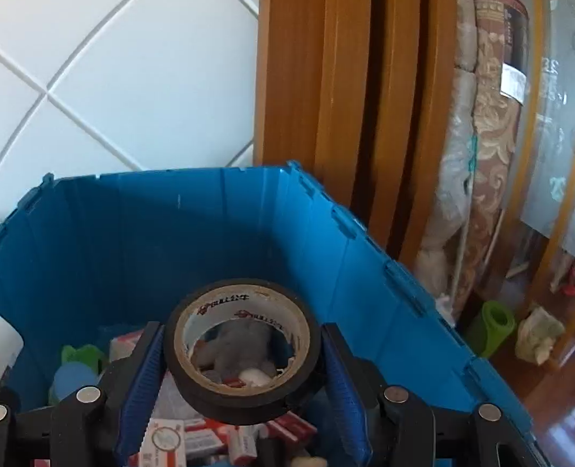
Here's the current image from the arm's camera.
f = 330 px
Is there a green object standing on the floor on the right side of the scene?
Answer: Yes, a green object stands on the floor on the right side.
Depth of point x=380, y=191 from the viewer? Answer in millimeters. Number only.
Answer: 741
How far away from the viewer does the blue bin at x=152, y=229 sit? Answer in millimeters. Number only.
Answer: 496
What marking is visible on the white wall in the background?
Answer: The white wall is marked with diagonal lines that cross one another.
From the camera, how far is point x=119, y=107? Answer in millimeters. Number only.
Answer: 564
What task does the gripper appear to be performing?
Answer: The gripper appears to be handling a round, dark-rimmed object above a container of assorted items, either picking it up or putting it in.
Give the depth of point x=179, y=99 relative to the camera. Answer in millimeters. Number only.
Answer: 611
